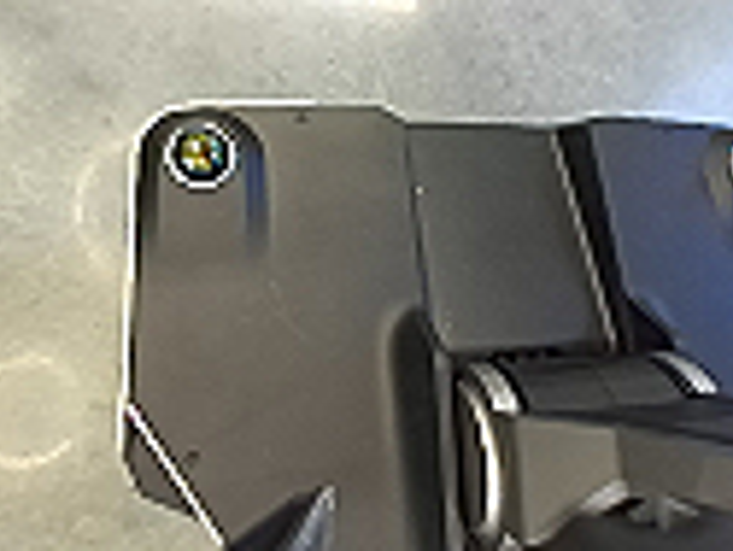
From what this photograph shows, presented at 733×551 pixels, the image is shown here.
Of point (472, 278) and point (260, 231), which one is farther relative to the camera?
point (472, 278)

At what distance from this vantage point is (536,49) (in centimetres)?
87.5

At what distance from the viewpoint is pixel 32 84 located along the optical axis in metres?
0.73

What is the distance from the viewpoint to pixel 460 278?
48.4 cm

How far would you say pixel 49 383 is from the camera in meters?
0.70

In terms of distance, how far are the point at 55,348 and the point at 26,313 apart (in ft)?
0.19

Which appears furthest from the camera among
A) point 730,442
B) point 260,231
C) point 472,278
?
point 472,278

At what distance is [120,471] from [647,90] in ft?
3.33

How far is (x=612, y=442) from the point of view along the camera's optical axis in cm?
27.3

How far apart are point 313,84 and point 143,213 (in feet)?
1.47

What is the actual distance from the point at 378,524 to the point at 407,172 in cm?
28.5

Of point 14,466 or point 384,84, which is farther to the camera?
point 384,84

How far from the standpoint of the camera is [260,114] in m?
0.46

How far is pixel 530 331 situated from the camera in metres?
0.48

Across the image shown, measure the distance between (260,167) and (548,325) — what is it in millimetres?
292

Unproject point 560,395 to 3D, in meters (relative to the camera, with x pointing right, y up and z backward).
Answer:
(0.136, -0.084, -0.364)

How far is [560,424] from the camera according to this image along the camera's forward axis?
0.31m

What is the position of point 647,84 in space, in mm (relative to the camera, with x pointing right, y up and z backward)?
(499, 339, -910)

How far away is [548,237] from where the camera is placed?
0.52 m

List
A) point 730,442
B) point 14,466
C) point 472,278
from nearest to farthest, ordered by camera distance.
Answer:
point 730,442, point 472,278, point 14,466

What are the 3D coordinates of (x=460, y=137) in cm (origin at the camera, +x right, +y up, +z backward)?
(9.8, 14.3, -54.5)

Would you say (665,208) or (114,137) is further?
(114,137)

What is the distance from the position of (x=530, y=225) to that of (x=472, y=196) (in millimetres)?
65
